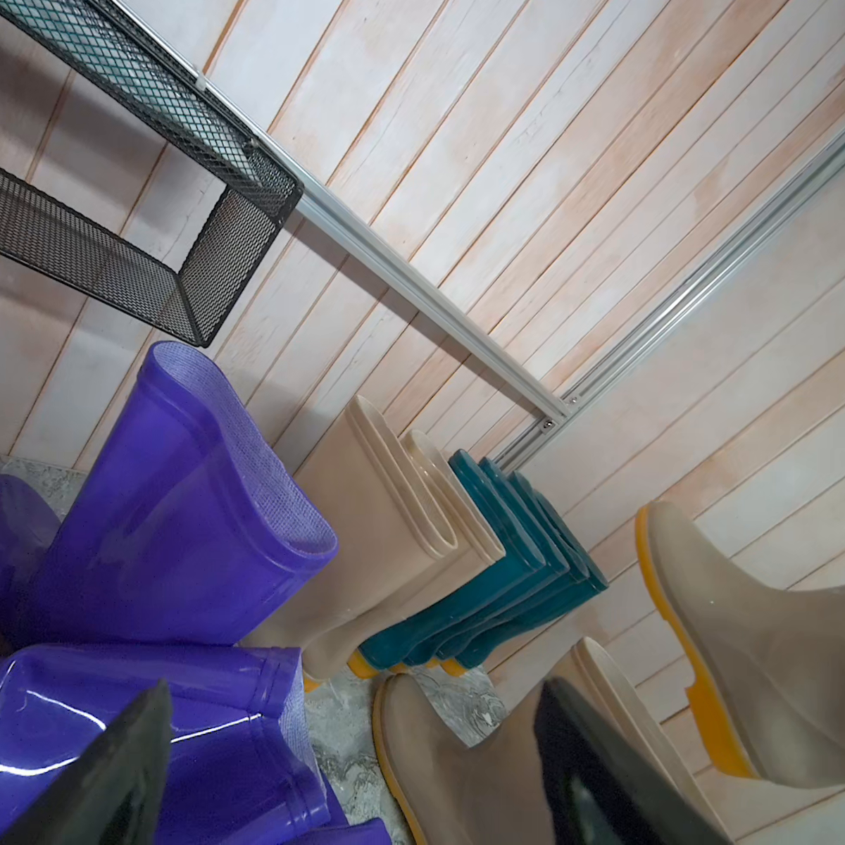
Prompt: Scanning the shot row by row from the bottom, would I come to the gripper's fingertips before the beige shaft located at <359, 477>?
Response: Yes.

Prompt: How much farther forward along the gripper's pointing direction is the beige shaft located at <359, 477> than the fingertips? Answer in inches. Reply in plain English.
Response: I'd say 11.3 inches.

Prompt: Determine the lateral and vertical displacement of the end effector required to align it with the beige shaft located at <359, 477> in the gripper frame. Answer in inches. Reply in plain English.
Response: You'd move 0.2 inches right and 5.1 inches down.

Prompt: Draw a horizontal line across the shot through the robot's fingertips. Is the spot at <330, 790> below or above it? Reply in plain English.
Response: In the shot, the spot at <330, 790> is below the robot's fingertips.

